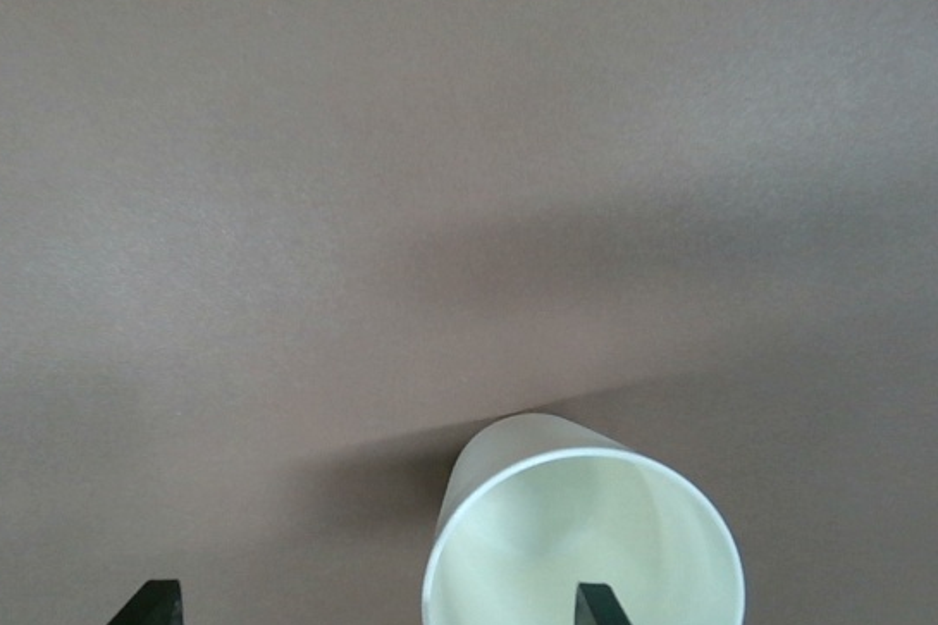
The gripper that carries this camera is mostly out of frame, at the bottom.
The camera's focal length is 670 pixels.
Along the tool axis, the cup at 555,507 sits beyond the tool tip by 7.6 centimeters.
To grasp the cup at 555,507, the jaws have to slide right.
